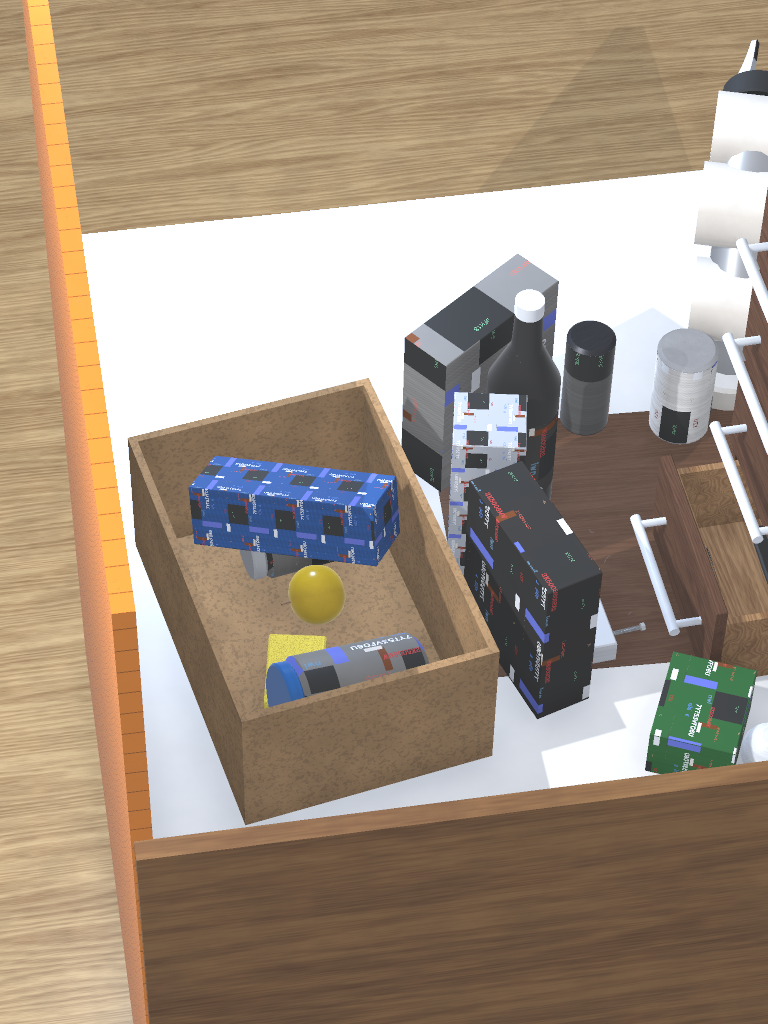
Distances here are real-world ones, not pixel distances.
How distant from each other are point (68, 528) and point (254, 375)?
958mm

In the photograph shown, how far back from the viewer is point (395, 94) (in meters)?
4.861

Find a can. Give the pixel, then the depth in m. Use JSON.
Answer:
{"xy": [683, 385], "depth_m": 3.230}

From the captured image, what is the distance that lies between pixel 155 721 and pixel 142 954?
0.918 feet

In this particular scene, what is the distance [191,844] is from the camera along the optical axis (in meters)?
2.605

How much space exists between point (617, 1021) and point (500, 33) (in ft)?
7.870

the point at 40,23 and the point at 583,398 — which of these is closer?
the point at 40,23

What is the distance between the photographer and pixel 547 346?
10.672ft

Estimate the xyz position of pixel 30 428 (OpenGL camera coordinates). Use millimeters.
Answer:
(-513, 121, -4379)

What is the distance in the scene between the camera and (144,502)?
3.072 metres

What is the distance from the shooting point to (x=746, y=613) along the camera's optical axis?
3.138 m

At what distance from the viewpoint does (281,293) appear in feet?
11.312

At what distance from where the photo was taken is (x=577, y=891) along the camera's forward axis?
108.11 inches

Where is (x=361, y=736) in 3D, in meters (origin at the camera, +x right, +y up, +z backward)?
(-0.022, -0.218, -2.926)

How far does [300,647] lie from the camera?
3.063 meters

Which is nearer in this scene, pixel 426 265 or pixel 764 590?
pixel 764 590

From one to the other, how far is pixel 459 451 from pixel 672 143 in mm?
1879

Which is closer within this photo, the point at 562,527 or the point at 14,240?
the point at 562,527
